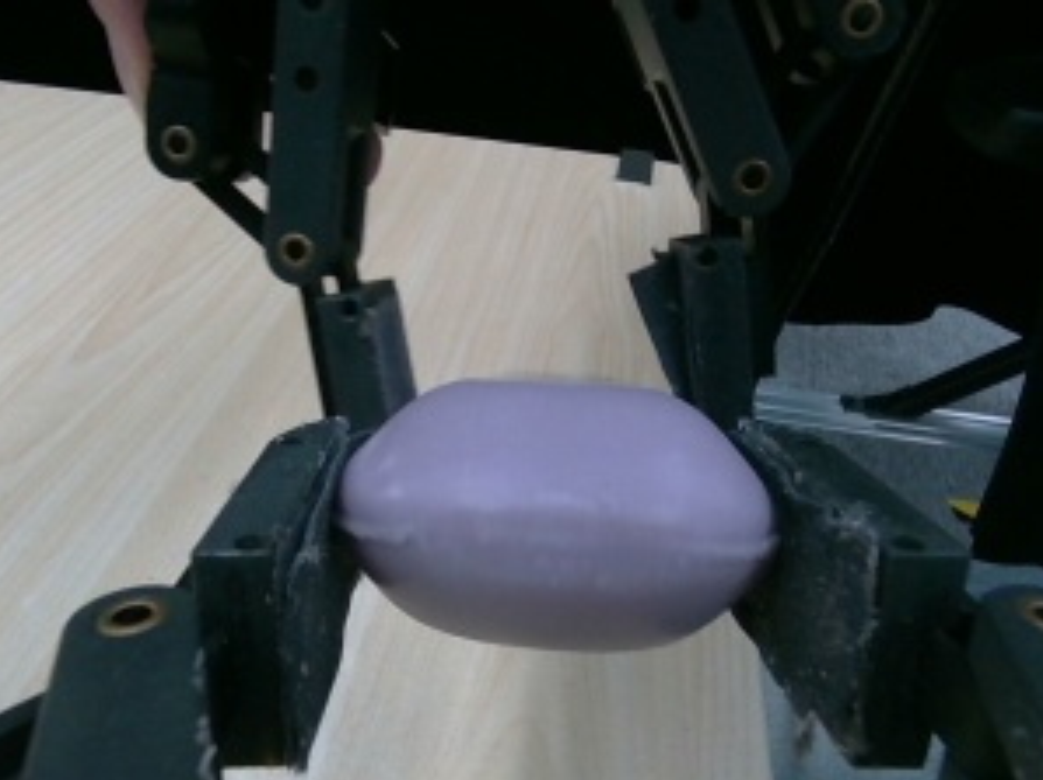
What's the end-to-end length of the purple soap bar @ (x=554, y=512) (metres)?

I make the purple soap bar @ (x=554, y=512) about 0.047 m.

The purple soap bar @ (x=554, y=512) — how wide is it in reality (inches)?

Just about 1.2 in.

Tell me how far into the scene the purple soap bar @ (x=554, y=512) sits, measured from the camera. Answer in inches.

The camera is 3.0 in from the purple soap bar @ (x=554, y=512).

